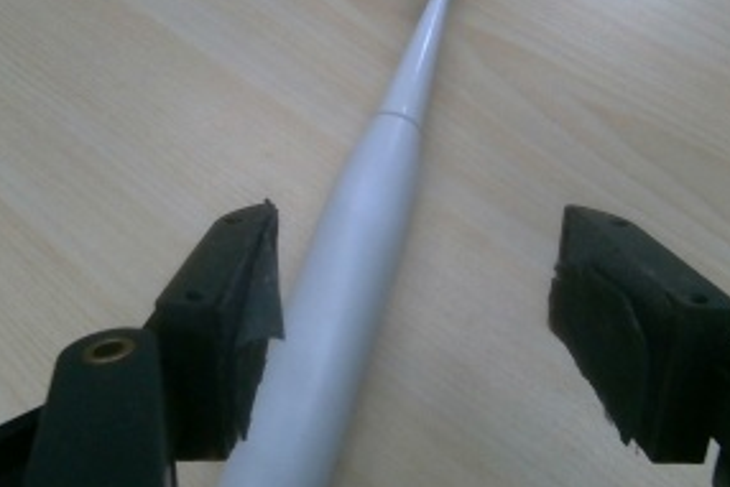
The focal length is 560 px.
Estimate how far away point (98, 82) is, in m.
0.20
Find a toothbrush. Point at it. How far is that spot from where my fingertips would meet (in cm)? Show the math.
Where the fingertips would meet: pixel (410, 248), depth ≈ 11.2 cm
Toothbrush: pixel (274, 480), depth ≈ 13.2 cm
Ahead = object depth - fingertip depth = 13.2 - 11.2 = 2.0 cm
Right of the fingertips ≈ -3.1 cm
Down from the fingertips ≈ 5.7 cm
Total distance = sqrt(ahead^2 + right^2 + down^2) = sqrt(2.0^2 + (-3.1)^2 + 5.7^2) = 6.8 cm
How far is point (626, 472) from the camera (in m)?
0.15
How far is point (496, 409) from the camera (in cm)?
15.6
